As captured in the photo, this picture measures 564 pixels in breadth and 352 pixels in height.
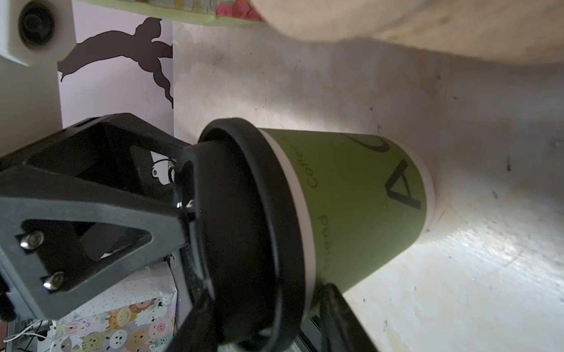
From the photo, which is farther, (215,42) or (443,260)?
(215,42)

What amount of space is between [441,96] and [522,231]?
0.066m

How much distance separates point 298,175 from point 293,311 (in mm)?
40

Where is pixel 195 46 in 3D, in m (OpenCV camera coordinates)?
(-0.152, -0.213, 0.451)

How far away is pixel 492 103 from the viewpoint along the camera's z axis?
12.5 cm

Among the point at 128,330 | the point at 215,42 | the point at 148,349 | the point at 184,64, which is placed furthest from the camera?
the point at 148,349

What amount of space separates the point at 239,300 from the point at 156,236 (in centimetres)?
5.2

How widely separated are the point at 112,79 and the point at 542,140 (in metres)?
0.718

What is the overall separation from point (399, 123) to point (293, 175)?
10.1 cm

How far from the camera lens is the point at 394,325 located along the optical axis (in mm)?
189

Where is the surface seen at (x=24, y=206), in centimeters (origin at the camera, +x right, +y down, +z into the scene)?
(-10.1, 1.1, 10.5)

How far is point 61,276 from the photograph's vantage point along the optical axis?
12.5cm

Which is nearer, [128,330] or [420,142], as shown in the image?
[420,142]

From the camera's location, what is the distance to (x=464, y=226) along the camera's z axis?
0.144 meters

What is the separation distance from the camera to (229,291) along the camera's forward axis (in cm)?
8.6

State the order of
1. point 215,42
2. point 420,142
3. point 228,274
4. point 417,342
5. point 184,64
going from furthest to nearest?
point 184,64 → point 215,42 → point 417,342 → point 420,142 → point 228,274

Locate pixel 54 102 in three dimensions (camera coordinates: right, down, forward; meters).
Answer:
(-0.127, -0.038, 0.144)

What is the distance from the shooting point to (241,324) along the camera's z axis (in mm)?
91

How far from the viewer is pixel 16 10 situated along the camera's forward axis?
0.100m

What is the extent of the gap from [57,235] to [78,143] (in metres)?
0.051

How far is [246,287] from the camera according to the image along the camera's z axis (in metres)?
0.088

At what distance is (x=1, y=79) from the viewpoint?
115 mm

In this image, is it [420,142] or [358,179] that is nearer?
[358,179]
